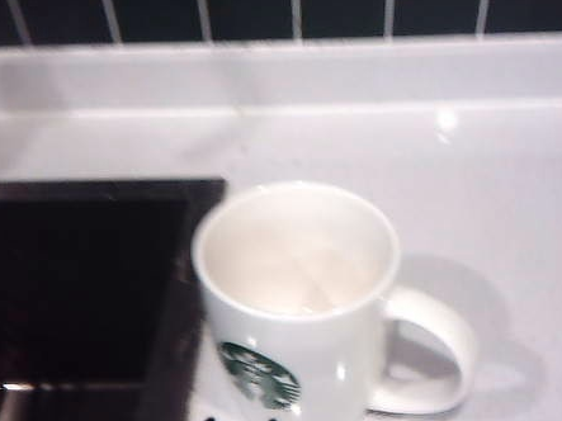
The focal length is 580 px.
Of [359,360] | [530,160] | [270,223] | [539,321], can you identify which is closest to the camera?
[359,360]

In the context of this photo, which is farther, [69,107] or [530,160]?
[69,107]

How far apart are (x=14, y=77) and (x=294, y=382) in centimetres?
40.9

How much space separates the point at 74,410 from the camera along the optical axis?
510 mm

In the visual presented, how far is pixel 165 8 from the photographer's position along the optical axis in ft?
1.59

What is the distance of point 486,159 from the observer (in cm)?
44.6

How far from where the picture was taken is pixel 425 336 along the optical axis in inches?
12.37

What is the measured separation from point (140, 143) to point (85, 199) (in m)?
0.09

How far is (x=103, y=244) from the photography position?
0.44m

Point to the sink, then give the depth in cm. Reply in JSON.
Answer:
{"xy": [38, 283], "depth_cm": 46.6}

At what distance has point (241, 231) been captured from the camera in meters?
0.27

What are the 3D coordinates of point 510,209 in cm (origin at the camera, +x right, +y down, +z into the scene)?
(15.9, 0.0, 39.7)

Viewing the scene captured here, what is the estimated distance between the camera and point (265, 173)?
446mm

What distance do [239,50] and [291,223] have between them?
261mm

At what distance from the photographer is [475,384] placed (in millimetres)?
288

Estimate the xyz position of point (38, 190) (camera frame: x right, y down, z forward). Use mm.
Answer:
(-177, -14, 429)

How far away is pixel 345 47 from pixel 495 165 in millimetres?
159

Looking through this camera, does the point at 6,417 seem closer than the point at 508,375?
No
